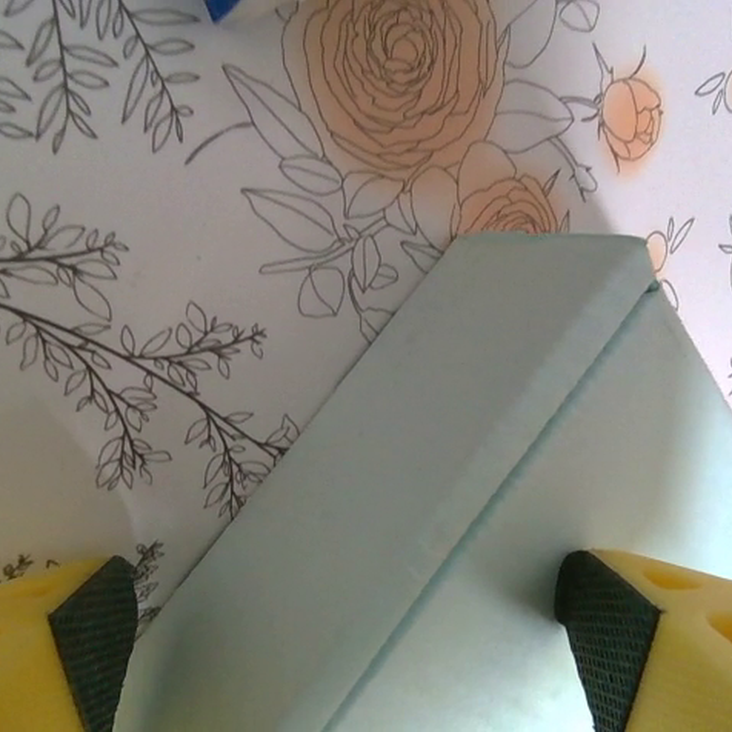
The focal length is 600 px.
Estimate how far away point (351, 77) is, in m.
0.095
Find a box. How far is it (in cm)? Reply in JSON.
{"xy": [534, 415], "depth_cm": 7.8}
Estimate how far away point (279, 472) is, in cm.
10.4
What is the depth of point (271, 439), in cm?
10.6
